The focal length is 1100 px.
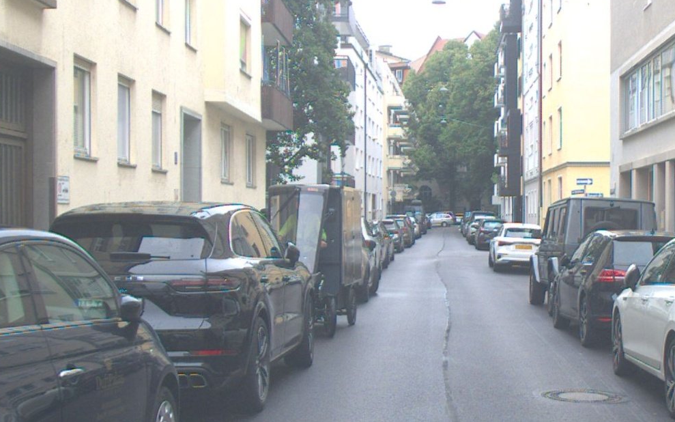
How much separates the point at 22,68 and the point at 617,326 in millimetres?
9501

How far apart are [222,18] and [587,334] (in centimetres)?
1653

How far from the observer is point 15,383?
456 cm

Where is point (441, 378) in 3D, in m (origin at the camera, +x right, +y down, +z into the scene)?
(1.01, 1.55, 10.64)

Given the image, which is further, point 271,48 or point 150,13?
point 271,48

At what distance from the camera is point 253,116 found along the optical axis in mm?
31666

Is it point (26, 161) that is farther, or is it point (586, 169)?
point (586, 169)

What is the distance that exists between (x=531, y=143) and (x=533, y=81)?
15.6 ft

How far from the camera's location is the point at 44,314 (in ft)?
16.4

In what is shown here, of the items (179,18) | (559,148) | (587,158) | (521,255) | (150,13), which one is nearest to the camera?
(150,13)

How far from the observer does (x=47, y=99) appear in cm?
1690

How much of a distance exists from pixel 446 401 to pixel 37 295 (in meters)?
4.92

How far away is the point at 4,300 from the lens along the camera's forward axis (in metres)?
4.89

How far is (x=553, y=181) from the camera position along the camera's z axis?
187 feet

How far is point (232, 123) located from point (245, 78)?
4.98ft

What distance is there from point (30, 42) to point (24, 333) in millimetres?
11667

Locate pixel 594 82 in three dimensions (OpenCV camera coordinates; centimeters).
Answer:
(1207, -577, 5103)

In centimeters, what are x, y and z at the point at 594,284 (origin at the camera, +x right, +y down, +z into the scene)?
(321, 88, 1350)

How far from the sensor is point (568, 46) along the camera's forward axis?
51230 mm

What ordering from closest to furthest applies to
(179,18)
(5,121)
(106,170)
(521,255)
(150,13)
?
(5,121)
(106,170)
(150,13)
(179,18)
(521,255)

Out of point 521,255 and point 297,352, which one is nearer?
point 297,352

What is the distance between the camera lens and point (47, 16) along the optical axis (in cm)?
1648

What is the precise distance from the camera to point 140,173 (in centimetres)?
2158
